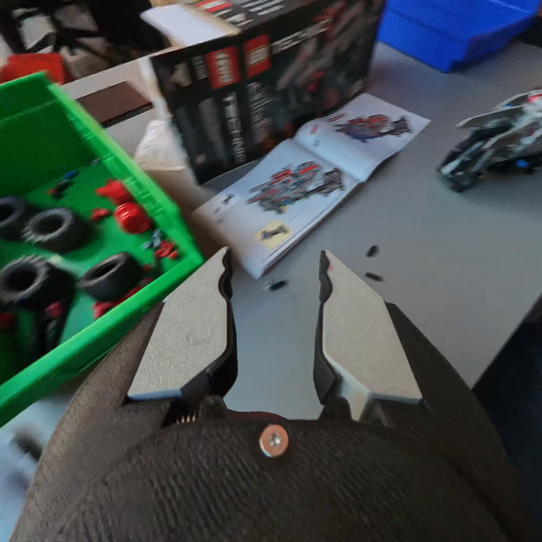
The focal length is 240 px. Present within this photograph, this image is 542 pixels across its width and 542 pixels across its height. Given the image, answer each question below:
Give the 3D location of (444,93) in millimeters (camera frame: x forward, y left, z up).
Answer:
(419, -307, 314)

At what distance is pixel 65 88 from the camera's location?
452mm

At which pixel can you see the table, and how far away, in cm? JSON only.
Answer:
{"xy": [440, 250], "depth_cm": 27.5}

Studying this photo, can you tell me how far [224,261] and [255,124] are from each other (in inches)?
10.52

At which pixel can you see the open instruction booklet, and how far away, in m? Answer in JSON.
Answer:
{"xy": [306, 179], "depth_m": 0.320}

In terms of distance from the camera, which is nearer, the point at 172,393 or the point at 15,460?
the point at 172,393

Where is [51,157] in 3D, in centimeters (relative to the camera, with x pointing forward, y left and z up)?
(32.4, 28.7, 14.9)

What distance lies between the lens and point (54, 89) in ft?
0.854

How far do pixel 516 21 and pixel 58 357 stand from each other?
32.81 inches

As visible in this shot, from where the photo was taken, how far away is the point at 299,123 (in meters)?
0.366

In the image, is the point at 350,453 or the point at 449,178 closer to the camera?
the point at 350,453

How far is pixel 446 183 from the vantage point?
32.2cm

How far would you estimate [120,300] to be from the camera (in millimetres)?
236

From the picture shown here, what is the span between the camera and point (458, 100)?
0.408 m

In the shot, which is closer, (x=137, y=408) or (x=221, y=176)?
(x=137, y=408)

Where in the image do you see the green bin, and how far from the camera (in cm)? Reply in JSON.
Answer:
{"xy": [93, 328], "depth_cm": 19.3}

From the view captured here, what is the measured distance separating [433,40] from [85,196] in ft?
2.095

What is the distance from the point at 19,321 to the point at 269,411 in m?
0.267

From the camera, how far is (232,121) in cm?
29.0

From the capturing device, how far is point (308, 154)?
33.7cm
